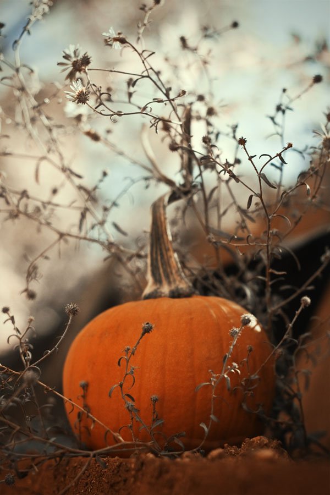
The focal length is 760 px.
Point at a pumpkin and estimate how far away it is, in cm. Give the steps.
Location: (171, 361)
Edges: (70, 352), (272, 370)
Apparent span = sqrt((272 - 70)^2 + (370 - 352)^2) = 203 px
Actual span: about 16.2 cm
Depth = focal length * actual span / apparent span = 760 * 16.2 / 203 = 60.7 cm
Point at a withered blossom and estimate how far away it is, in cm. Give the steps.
Location: (74, 61)
Edges: (70, 80), (78, 45)
Apparent span = sqrt((78 - 70)^2 + (80 - 45)^2) = 36 px
Actual span: about 2.7 cm
Depth = focal length * actual span / apparent span = 760 * 2.7 / 36 = 57.0 cm
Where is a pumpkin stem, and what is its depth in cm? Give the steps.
Location: (163, 258)
Edges: (157, 200), (169, 297)
Apparent span = sqrt((169 - 157)^2 + (297 - 200)^2) = 98 px
Actual span: about 8.5 cm
Depth = focal length * actual span / apparent span = 760 * 8.5 / 98 = 65.9 cm
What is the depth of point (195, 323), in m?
0.607
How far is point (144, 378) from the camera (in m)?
0.588
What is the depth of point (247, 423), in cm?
60.6
